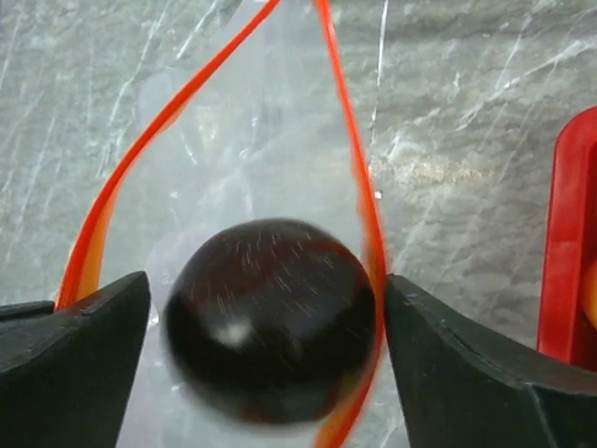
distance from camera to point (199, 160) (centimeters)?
It's roughly 41.5 centimeters from the lens.
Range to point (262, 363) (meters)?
Estimated at 0.122 meters.
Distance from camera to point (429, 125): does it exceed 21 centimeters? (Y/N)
Y
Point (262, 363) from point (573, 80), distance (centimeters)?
Straight line: 26.0 centimeters.
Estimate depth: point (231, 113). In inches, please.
It's roughly 15.7 inches from the lens.
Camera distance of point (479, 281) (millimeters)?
The camera is 303 millimeters from point (479, 281).
